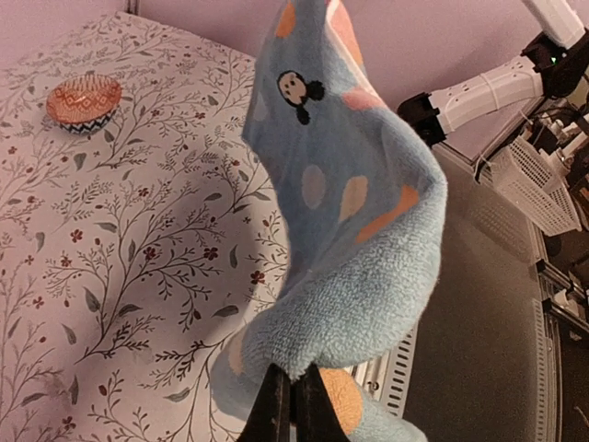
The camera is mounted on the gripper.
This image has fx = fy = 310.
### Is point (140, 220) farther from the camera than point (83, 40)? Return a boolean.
false

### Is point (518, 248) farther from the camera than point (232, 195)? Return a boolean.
true

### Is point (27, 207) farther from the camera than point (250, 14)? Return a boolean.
false

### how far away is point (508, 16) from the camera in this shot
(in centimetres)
45.5 centimetres

